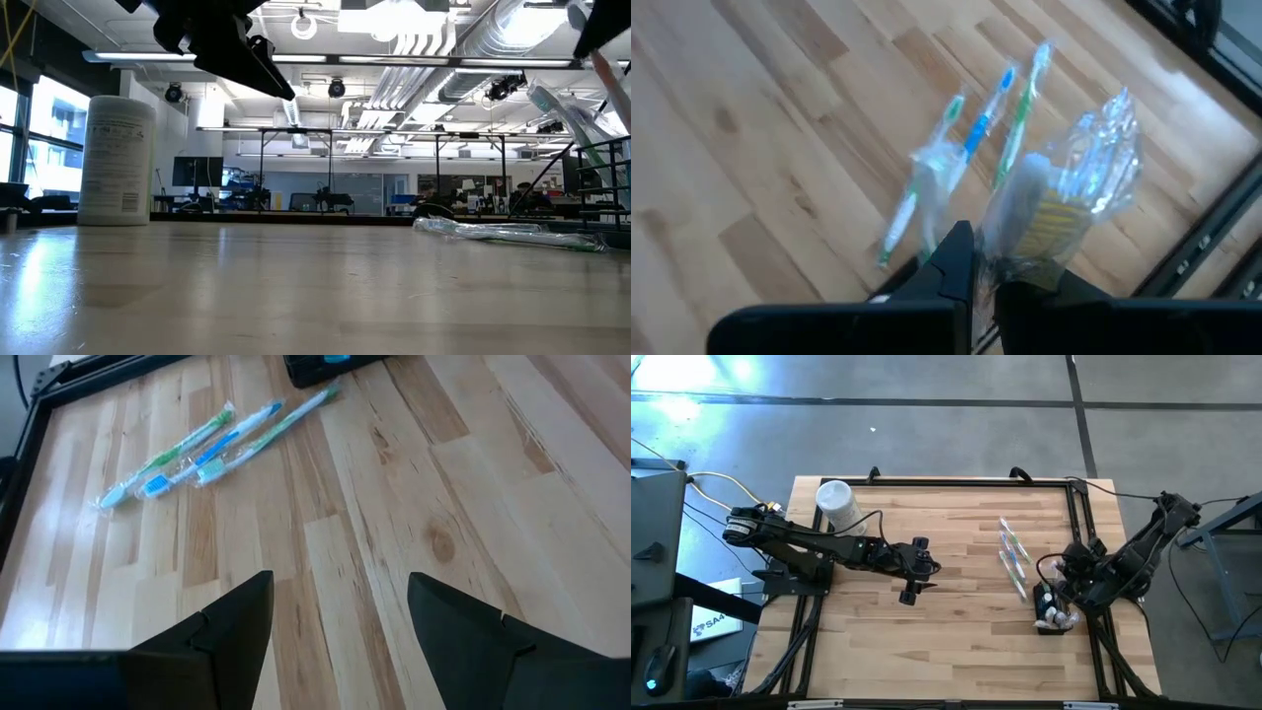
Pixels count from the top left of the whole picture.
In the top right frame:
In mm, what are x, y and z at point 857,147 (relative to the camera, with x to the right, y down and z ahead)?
(-100, -31, 333)

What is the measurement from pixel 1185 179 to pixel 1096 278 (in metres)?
0.153

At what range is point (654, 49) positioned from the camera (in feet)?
1.147

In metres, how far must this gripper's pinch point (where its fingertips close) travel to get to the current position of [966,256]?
0.033

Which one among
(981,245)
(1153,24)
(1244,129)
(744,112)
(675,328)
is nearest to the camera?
(981,245)

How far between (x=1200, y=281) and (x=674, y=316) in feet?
1.587

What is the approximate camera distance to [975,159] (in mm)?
336

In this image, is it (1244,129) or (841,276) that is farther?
(1244,129)

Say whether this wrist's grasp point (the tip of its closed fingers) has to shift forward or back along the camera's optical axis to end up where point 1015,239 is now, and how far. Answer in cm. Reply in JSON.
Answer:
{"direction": "back", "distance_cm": 3.2}

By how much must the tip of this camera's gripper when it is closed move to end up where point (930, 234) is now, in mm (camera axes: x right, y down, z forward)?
(-33, 39, 202)

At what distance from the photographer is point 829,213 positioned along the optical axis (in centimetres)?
31.2

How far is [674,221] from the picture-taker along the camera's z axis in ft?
0.985

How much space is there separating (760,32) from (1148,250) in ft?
1.595

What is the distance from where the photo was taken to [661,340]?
0.892 feet

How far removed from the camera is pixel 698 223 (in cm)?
30.1

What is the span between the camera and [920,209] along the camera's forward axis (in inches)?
12.46

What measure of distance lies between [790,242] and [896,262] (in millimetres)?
104

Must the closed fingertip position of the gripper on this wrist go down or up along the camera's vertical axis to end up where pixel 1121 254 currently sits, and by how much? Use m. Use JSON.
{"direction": "down", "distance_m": 0.060}

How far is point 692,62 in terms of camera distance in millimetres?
349

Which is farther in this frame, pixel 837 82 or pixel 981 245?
pixel 837 82

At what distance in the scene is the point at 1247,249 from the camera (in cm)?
31.3

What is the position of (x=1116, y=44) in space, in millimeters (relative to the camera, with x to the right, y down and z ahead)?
(202, -162, 389)

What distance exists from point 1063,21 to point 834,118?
0.300 m

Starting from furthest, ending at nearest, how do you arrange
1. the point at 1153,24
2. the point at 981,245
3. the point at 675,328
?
the point at 1153,24 > the point at 675,328 > the point at 981,245

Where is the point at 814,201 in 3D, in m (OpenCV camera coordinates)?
(-0.138, 0.025, 0.314)

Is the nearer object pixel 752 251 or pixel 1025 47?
pixel 752 251
